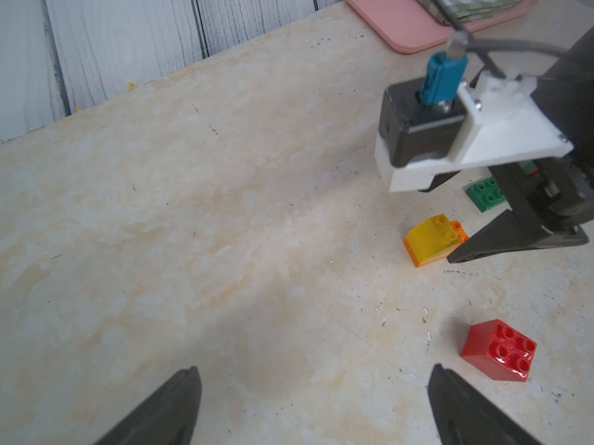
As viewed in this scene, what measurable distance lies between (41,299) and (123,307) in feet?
0.28

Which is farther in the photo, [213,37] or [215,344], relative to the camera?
[213,37]

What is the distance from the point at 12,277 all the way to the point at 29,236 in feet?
0.14

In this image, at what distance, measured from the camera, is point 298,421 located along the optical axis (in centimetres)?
20.0

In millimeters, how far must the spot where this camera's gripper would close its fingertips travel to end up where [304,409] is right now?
145

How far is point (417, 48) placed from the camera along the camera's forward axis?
39.0cm

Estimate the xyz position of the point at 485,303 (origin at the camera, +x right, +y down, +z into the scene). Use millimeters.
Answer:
(184, 74, 234)

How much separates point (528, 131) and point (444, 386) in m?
0.13

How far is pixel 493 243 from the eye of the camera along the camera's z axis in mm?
161

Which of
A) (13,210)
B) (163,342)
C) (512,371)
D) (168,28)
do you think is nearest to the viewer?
(512,371)

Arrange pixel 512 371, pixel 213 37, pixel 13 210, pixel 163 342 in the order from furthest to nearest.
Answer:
pixel 213 37, pixel 13 210, pixel 163 342, pixel 512 371

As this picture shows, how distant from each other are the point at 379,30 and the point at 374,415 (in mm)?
500

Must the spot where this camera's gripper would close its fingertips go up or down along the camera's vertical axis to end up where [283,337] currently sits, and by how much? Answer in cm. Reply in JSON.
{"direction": "down", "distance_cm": 4.7}

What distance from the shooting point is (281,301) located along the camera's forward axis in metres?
0.24

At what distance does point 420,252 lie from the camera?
0.24m

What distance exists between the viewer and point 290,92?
0.37 meters

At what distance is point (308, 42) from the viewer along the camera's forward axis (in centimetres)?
42.4

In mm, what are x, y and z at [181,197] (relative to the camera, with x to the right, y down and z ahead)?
(-136, -27, 301)

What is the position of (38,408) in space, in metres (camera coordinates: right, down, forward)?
(-0.220, 0.148, 0.214)

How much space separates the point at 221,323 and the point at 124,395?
0.310ft

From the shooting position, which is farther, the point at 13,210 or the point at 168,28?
the point at 168,28

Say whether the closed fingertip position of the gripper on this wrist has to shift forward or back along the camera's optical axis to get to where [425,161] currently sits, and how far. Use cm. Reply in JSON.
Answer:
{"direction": "forward", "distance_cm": 3.7}

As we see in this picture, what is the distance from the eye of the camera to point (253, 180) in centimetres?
30.7

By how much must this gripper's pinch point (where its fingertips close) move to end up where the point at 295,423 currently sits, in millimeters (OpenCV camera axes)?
(-5, 102, 107)

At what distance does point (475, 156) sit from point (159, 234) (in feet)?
0.96

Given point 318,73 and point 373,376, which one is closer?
point 373,376

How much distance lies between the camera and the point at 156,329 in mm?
238
